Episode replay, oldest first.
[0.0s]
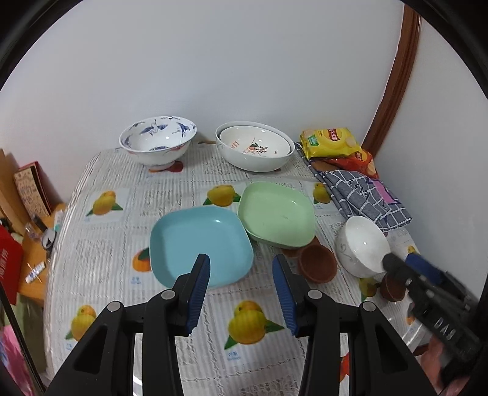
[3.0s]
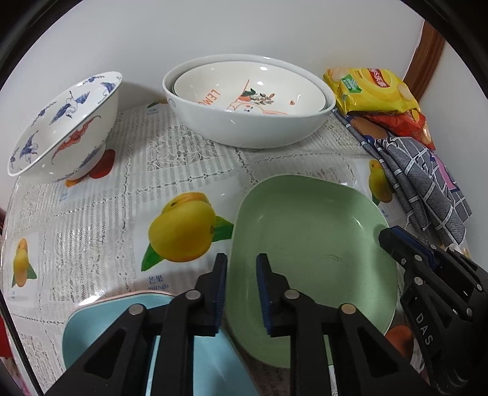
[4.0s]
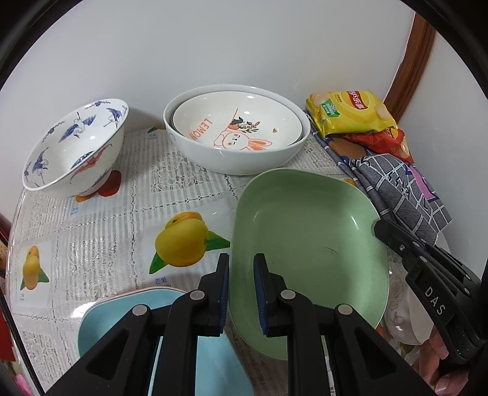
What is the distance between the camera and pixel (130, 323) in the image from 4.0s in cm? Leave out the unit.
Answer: 5.4
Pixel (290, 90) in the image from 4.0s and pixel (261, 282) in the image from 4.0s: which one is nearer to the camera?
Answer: pixel (261, 282) in the image from 4.0s
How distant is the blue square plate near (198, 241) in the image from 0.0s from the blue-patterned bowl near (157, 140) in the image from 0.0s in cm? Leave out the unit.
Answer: 31.2
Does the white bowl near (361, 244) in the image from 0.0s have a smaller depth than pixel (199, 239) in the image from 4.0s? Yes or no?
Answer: no
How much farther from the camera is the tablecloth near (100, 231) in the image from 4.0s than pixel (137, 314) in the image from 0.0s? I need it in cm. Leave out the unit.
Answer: 11.0
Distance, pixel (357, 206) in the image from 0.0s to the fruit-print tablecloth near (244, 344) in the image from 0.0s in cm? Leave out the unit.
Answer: 34.9
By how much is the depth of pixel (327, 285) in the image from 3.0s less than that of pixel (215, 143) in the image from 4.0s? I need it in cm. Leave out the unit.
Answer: 11.8
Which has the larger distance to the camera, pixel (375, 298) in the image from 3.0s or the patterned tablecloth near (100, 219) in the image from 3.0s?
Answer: patterned tablecloth near (100, 219) in the image from 3.0s
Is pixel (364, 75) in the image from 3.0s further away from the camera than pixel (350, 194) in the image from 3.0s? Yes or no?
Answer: yes
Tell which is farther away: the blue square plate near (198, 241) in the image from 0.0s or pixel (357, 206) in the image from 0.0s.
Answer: pixel (357, 206) in the image from 0.0s
